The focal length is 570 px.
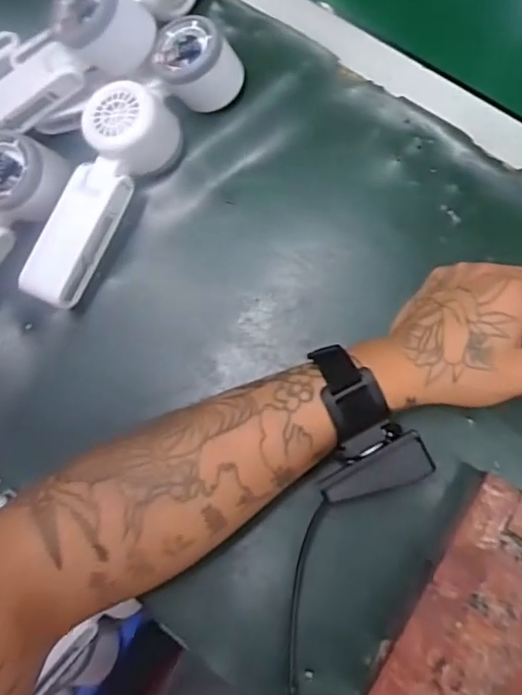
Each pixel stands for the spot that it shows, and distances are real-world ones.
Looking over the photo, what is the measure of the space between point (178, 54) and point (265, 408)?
271mm

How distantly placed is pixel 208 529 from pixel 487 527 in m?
0.162

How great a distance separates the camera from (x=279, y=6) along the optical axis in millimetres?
460

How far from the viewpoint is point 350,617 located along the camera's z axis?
0.393 metres

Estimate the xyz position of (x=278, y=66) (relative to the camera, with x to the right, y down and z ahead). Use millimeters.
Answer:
(14, -236, 445)

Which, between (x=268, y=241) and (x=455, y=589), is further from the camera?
(x=268, y=241)

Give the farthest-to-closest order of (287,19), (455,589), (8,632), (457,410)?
1. (287,19)
2. (457,410)
3. (455,589)
4. (8,632)

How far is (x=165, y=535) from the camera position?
1.152 feet

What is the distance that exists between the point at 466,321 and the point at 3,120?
1.183ft

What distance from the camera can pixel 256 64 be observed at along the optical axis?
0.445 meters

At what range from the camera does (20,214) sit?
1.361 feet

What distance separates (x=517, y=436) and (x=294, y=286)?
187mm

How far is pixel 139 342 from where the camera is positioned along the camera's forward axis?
1.436ft

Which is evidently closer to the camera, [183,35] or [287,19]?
[183,35]

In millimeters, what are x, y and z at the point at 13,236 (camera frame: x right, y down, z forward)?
(-177, -86, 436)

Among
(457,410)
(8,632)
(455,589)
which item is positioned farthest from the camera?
(457,410)

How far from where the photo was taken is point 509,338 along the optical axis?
0.338 m

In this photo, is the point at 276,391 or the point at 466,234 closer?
the point at 276,391

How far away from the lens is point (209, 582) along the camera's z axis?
1.323ft

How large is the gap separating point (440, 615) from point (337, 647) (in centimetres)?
7.4

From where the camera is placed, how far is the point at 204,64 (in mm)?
403

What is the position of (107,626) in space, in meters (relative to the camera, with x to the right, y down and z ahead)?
(-0.147, 0.269, 0.674)

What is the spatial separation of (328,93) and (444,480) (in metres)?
0.306
